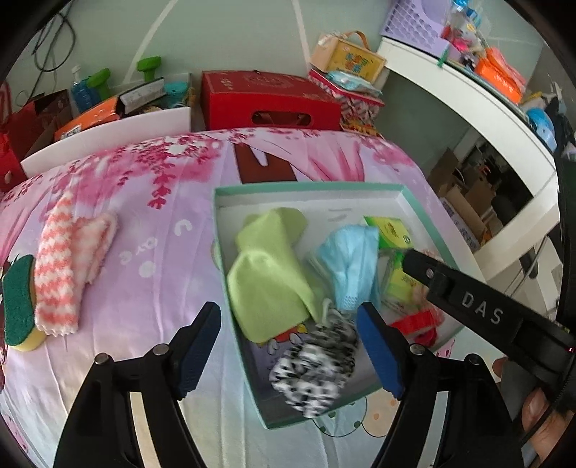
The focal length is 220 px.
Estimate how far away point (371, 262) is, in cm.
17.1
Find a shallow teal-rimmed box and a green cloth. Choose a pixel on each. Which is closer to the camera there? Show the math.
Shallow teal-rimmed box: pixel (392, 200), depth ≈ 33.1 cm
Green cloth: pixel (273, 298), depth ≈ 17.4 cm
Depths: 17.4 < 33.1
Closer: green cloth
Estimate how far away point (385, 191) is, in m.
0.315
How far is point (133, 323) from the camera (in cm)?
15.5
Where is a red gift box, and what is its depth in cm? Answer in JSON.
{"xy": [234, 99], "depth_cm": 37.2}
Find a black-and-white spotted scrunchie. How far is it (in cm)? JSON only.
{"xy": [313, 372], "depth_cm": 12.7}
